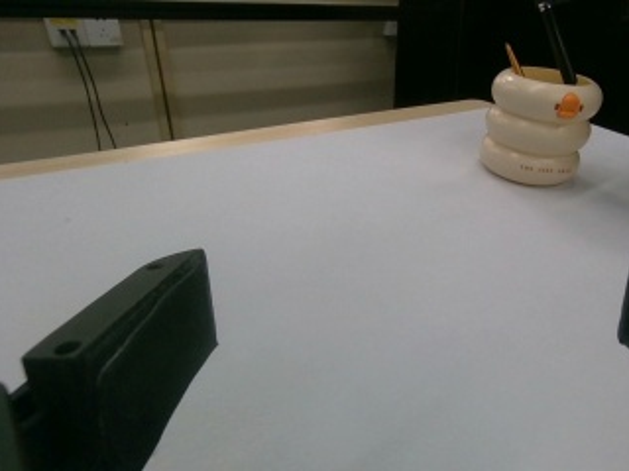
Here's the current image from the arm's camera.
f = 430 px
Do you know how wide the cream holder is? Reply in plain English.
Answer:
The width across the cream holder works out to 98mm.
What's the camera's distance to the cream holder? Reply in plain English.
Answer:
In this image, the depth of the cream holder is roughly 384mm.
